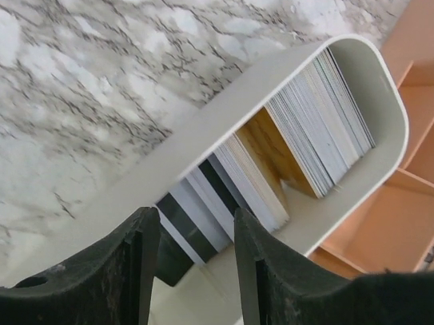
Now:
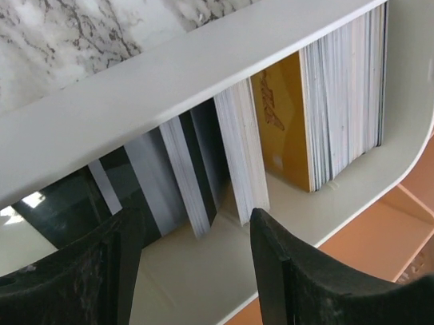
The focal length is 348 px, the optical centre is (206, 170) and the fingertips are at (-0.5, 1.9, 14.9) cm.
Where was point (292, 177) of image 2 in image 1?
[306, 189]
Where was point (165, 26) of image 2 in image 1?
[184, 111]
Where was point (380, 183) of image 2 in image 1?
[375, 179]
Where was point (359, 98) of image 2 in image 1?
[335, 119]
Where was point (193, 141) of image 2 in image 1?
[218, 182]
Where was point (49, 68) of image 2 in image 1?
[119, 160]
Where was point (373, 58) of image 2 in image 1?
[335, 88]
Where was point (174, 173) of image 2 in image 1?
[212, 207]
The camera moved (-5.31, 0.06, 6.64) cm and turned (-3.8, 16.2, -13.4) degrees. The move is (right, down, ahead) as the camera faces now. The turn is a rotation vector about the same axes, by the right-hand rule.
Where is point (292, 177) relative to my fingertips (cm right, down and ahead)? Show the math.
Match in image 1: (306, 189)
Lens distortion: small
Corrected for the turn = (306, 189) rotated by (3.8, -16.2, 13.4) degrees = (202, 176)
Parallax in x = 202 - 292 = -90 px
Pixels from centre = 202 - 206 = -4 px
Depth = (focal length × move right - pixels from centre × move ahead) / parallax = (348 × (-5.31) - (-4) × 6.64) / (-90) = (-1847.88 - (-26.56)) / (-90) = -1821.32 / (-90) = 20.2 cm
Right of the camera = (x - centre x) × depth / focal length = (292 - 206) × 20.2 / 348 = 5.0 cm
Down from the camera = (y - centre y) × depth / focal length = (177 - 170) × 20.2 / 348 = 0.4 cm
Offset = (right, down, depth) - fingertips = (5.0, 0.4, 20.2) - (-0.5, 1.9, 14.9) = (5.5, -1.5, 5.3) cm
Between the fingers? no
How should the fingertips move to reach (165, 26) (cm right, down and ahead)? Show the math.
Match in image 1: (184, 111)
Lens distortion: small
Corrected for the turn = (184, 111) rotated by (3.8, -16.2, 13.4) degrees = (99, 67)
Parallax in x = 99 - 165 = -66 px
Pixels from centre = 99 - 206 = -107 px
Depth = (focal length × move right - pixels from centre × move ahead) / parallax = (348 × (-5.31) - (-107) × 6.64) / (-66) = (-1847.88 - (-710.48)) / (-66) = -1137.4 / (-66) = 17.2 cm
Right of the camera = (x - centre x) × depth / focal length = (165 - 206) × 17.2 / 348 = -2.0 cm
Down from the camera = (y - centre y) × depth / focal length = (26 - 170) × 17.2 / 348 = -7.1 cm
Offset = (right, down, depth) - fingertips = (-2.0, -7.1, 17.2) - (-0.5, 1.9, 14.9) = (-1.5, -9.0, 2.3) cm
Between the fingers? no
